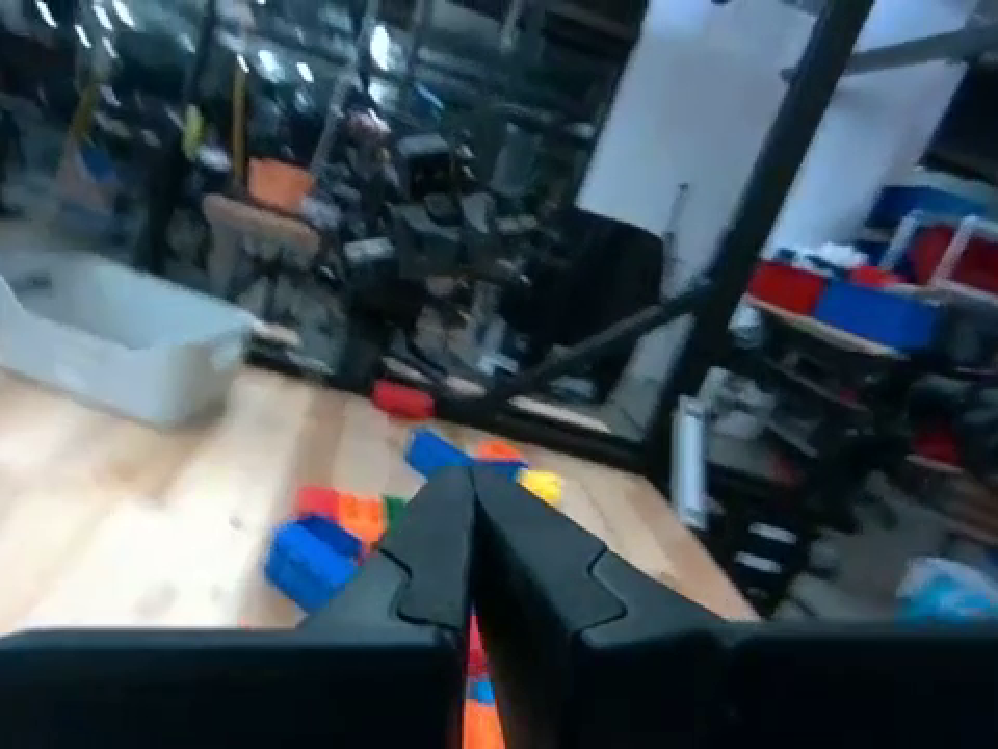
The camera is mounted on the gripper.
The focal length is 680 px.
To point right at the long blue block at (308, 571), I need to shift 64 mm to the left and 177 mm down.
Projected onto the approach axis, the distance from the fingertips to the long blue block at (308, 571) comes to 227 mm.
